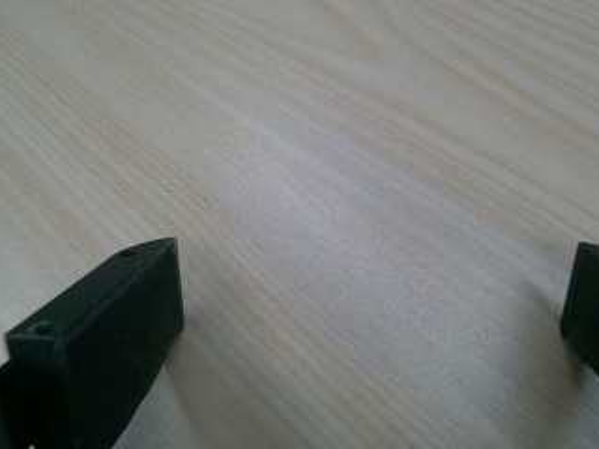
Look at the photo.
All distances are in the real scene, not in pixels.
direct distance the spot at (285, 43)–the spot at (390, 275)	9.3 cm
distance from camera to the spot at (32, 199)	12.2 cm
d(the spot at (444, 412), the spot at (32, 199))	12.3 cm
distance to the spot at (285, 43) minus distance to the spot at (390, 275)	4.4 cm
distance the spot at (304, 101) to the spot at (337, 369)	8.3 cm
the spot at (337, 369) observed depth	9.3 cm
